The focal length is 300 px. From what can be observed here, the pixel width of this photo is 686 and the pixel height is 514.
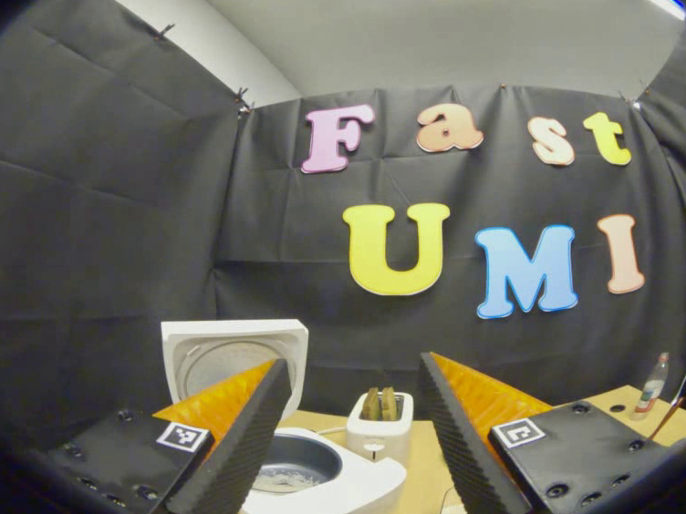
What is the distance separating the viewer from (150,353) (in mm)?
769

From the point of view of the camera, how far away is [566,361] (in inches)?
25.18

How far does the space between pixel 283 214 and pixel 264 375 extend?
0.988m

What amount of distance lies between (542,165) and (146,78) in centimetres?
147.5

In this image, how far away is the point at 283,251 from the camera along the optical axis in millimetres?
1030

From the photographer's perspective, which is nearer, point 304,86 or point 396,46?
point 396,46

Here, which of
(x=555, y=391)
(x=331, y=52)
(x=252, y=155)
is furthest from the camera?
(x=331, y=52)

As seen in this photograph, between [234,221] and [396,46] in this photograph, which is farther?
[396,46]

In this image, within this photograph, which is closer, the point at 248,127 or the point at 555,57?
the point at 248,127

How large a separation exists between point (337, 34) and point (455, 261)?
99.80 inches

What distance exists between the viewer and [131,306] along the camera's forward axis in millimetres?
728

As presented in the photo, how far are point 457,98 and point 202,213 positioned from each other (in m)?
1.177

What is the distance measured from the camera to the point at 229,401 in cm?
10.2

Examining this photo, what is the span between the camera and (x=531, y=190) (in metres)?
0.801

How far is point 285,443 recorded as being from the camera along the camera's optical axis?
46.7cm

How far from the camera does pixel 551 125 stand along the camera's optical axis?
806 millimetres

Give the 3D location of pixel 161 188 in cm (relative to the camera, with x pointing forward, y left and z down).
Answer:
(86.4, 64.5, -26.1)

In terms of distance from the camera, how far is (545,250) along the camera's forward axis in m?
0.749

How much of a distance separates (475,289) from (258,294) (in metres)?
0.735

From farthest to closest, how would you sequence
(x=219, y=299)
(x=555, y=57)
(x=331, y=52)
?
(x=331, y=52) > (x=555, y=57) > (x=219, y=299)

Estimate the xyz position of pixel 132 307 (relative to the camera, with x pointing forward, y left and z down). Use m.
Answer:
(0.732, 0.657, 0.197)

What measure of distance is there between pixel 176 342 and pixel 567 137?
4.422 feet

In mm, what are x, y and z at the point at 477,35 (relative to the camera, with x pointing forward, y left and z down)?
(1549, -1132, -2076)
